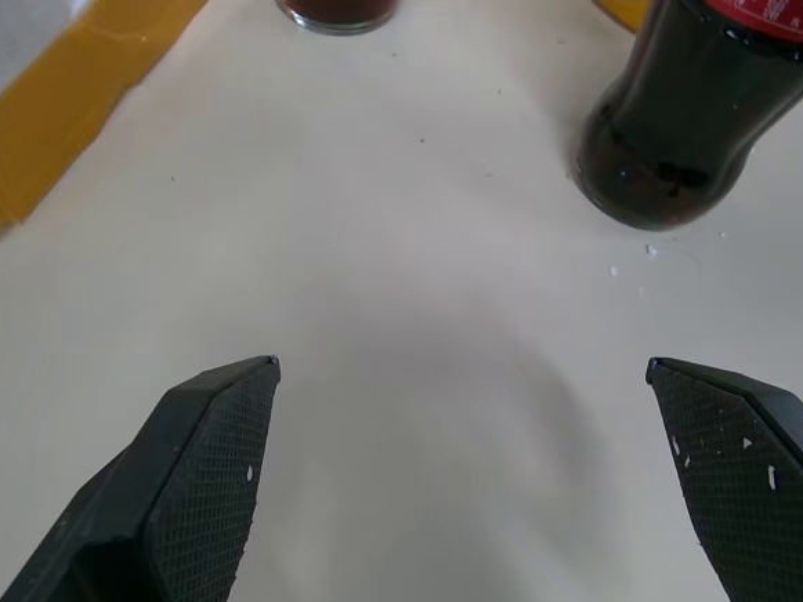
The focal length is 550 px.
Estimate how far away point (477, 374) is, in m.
0.153
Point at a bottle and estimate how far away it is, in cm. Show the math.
Location: (658, 155)
Opposite edges: (642, 28), (761, 133)
Size in pixels = sqrt((761 - 642)^2 + (133 - 28)^2) = 159 px
True size ≈ 4.6 cm
Distance = focal length * true size / size in pixels = 550 * 4.6 / 159 = 15.9 cm
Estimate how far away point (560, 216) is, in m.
0.180
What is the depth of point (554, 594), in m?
0.131
